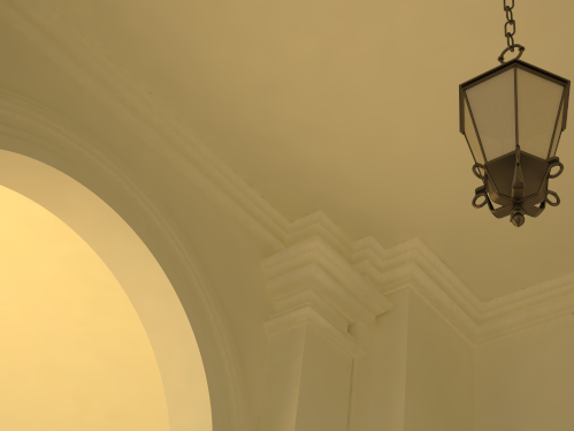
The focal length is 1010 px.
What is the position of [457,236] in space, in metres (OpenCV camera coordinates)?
(1.31, 0.17, 7.73)

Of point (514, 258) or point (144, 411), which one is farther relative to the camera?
point (144, 411)

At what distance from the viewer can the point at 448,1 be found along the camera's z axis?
6.14 m

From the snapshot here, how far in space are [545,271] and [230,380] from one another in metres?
2.82

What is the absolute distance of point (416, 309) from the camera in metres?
7.79

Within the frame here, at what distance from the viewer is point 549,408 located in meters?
7.53

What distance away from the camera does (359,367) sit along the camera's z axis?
7400 mm

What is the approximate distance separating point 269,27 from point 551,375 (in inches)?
137

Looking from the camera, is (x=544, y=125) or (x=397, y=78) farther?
(x=397, y=78)

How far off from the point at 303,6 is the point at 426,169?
1.61 meters

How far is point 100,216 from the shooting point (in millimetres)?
6386

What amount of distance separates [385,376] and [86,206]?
8.43ft

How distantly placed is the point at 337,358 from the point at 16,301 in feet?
11.2

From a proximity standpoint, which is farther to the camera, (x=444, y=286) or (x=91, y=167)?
(x=444, y=286)

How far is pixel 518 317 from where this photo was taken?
8.10 m

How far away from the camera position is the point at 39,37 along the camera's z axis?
642 cm

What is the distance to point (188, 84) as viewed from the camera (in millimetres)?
6863

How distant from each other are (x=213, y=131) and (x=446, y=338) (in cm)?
254

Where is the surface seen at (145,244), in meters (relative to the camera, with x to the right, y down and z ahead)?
(-0.90, 0.19, 6.45)

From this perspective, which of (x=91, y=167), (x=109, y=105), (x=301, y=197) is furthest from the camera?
(x=301, y=197)

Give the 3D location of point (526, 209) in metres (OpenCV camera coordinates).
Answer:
(0.91, -0.02, 3.84)

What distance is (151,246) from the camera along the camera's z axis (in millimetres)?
6486

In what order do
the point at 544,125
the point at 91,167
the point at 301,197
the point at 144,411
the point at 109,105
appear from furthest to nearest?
1. the point at 144,411
2. the point at 301,197
3. the point at 109,105
4. the point at 91,167
5. the point at 544,125
